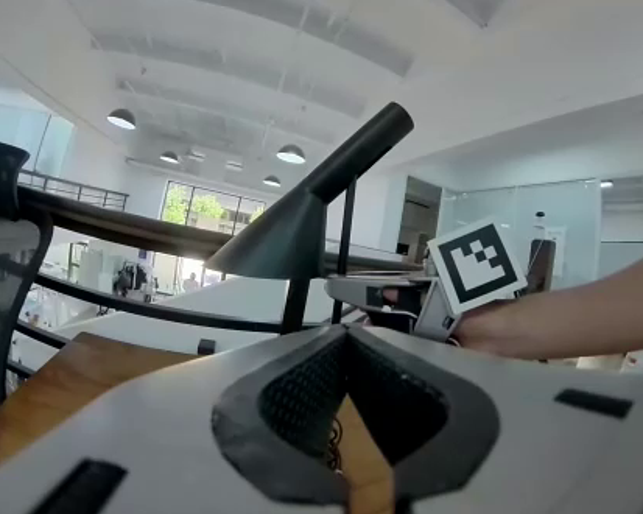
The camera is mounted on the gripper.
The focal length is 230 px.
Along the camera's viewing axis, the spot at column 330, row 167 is 0.25 m out.
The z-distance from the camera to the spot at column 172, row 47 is 2.93 m.
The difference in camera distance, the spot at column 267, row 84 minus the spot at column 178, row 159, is -2.26 m.
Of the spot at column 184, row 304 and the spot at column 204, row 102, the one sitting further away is the spot at column 204, row 102.
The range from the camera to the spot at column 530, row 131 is 1.31 m.
